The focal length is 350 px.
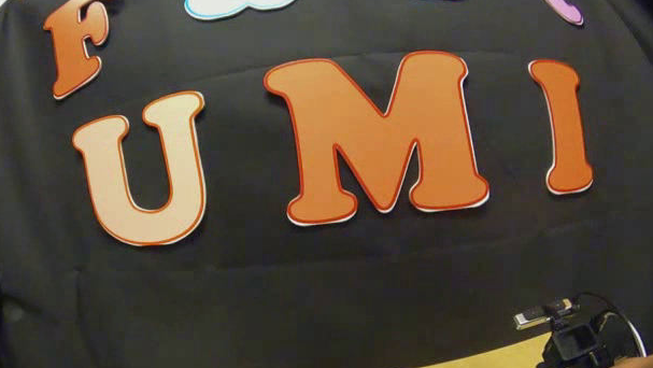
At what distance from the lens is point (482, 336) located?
623mm

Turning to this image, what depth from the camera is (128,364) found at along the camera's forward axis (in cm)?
59.2

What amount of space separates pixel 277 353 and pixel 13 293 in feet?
2.153

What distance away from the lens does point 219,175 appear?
0.602 m

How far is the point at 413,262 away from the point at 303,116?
352 mm

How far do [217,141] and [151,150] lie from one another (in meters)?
0.139

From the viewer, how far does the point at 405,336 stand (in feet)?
2.043

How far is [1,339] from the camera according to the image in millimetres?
460

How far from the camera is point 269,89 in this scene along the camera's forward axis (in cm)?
60.3

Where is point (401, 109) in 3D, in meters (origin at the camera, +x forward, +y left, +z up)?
(0.605, -0.143, 0.153)

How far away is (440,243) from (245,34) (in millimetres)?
567

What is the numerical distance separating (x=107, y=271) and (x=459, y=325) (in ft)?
2.500

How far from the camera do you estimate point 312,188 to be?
0.601m

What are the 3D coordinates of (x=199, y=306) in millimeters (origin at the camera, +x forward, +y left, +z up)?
(600, 241, -273)

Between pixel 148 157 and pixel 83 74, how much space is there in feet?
1.003

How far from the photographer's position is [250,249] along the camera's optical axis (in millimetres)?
601

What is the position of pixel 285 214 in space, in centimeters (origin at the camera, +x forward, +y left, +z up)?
(60.2, 7.2, -6.1)

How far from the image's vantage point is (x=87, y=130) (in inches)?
23.71
